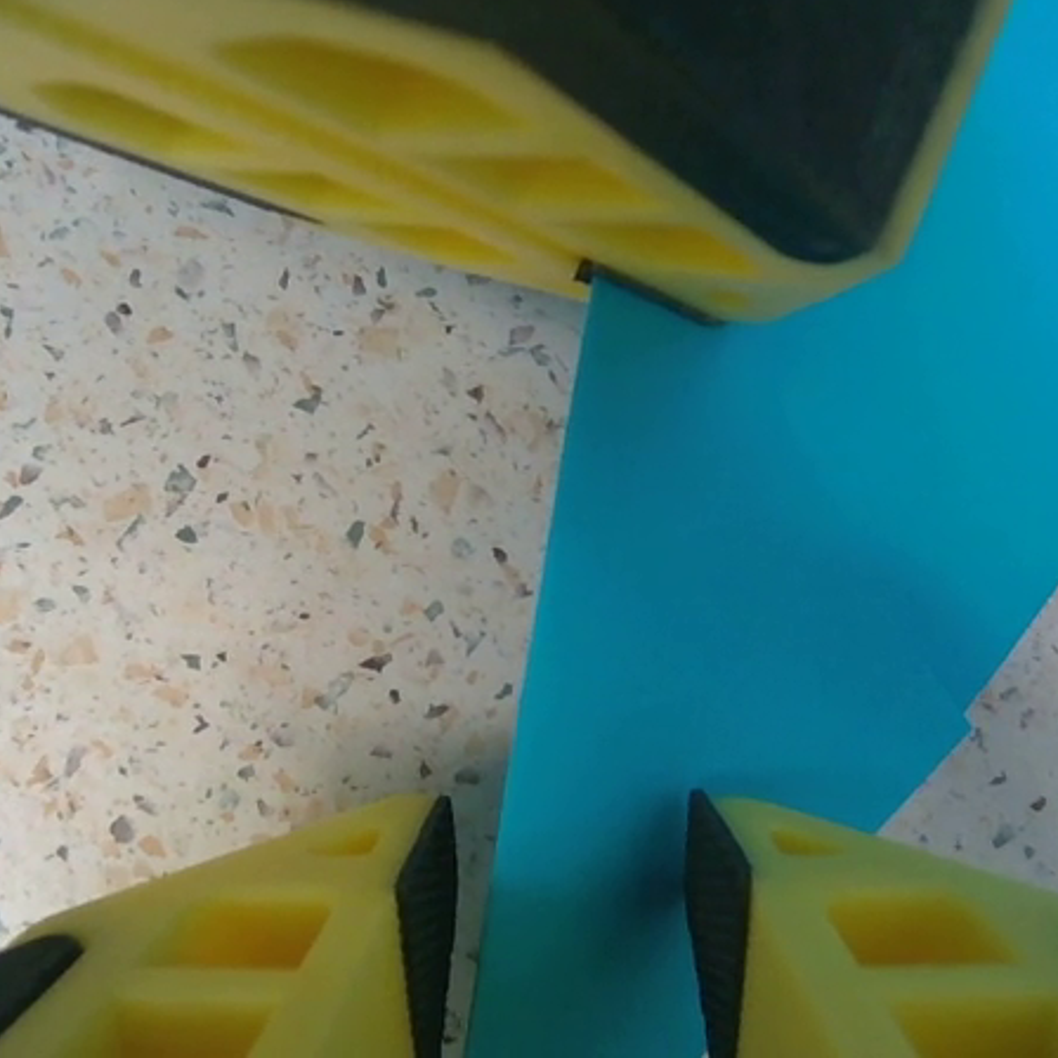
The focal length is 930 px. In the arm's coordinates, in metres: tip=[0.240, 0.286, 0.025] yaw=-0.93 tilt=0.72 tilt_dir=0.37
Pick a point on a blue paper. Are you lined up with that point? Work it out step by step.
Blue paper: pixel (820, 513)
Spot straight below the gripper: (558, 836)
Offset right in the picture ≈ 0.033 m
Offset up in the picture ≈ 0.036 m
Picture right, in the arm's axes = (cos(yaw), sin(yaw)) = (cos(-0.93), sin(-0.93)) = (0.598, -0.802)
Picture up, in the arm's axes = (-sin(yaw), cos(yaw)) = (0.802, 0.598)
Move = offset right × picture right + offset up × picture up = 0.033 × (0.598, -0.802) + 0.036 × (0.802, 0.598) = (0.049, -0.005) m
Goal = tip + move = (0.240, 0.286) + (0.049, -0.005) = (0.289, 0.281) m
Length of the move = √(0.049² + (-0.005)²) = 0.049 m
Lined up (within 0.02 m)? 0.049 ≥ 0.02, so no
